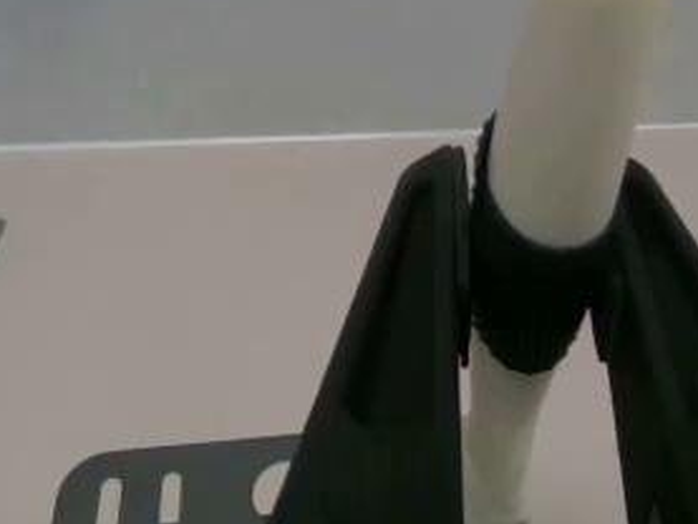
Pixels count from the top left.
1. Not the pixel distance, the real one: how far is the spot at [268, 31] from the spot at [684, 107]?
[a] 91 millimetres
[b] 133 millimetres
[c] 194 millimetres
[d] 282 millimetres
d
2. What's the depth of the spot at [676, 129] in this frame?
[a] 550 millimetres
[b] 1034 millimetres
a
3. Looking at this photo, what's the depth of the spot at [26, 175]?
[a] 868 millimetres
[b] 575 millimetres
b
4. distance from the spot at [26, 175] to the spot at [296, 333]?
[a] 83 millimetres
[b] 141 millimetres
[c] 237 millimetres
c
